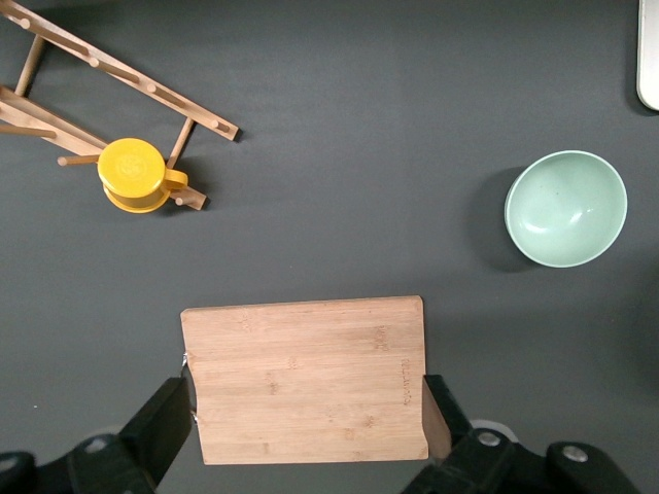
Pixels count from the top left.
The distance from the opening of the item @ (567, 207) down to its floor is 4.4 centimeters.
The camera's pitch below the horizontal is 80°.
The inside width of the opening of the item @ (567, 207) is 12.4 centimeters.
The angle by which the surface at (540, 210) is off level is 3°.
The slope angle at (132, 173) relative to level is 30°.
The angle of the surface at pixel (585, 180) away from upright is 39°.
